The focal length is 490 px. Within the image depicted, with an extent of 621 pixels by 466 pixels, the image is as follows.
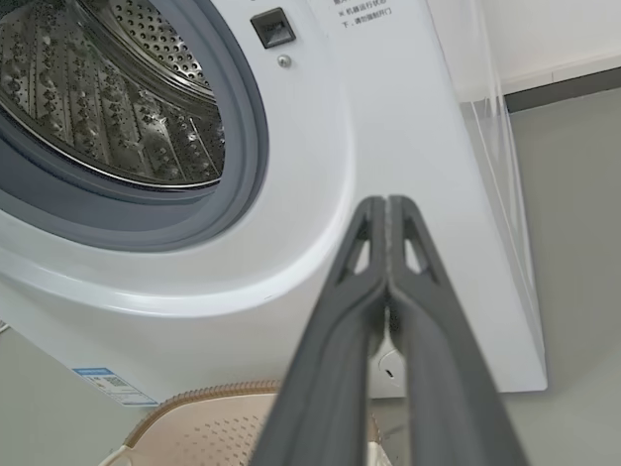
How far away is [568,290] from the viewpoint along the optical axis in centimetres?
61.4

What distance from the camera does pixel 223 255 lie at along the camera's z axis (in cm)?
49.2

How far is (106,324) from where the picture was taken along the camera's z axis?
0.605m

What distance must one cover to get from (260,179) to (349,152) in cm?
9.3

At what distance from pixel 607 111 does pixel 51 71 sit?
88.3 cm

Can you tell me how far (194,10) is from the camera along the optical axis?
0.307m

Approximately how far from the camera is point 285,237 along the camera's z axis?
45.0 cm

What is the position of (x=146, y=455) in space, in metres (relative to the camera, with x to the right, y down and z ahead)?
(-0.180, 0.245, 0.591)

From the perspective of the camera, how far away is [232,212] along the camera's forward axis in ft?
1.431

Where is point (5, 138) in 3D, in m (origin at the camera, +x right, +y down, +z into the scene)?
(-0.312, -0.099, 0.535)

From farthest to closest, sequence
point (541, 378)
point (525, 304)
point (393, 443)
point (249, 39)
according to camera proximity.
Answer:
point (393, 443)
point (541, 378)
point (525, 304)
point (249, 39)

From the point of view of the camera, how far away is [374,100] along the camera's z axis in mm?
301

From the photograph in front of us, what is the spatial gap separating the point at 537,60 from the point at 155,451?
844 mm

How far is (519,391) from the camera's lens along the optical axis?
20.99 inches

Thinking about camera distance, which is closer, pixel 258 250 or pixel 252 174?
pixel 252 174

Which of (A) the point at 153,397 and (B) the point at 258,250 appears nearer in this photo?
(B) the point at 258,250

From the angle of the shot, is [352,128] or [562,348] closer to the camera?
[352,128]

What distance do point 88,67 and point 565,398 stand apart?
2.475 ft

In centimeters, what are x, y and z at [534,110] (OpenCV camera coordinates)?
(44.0, -24.1, 89.8)

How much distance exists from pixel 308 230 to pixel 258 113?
121mm

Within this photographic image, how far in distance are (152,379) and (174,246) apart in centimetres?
28.3

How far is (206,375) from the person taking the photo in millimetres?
651

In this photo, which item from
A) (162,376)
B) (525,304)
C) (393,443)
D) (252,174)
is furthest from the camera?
(162,376)
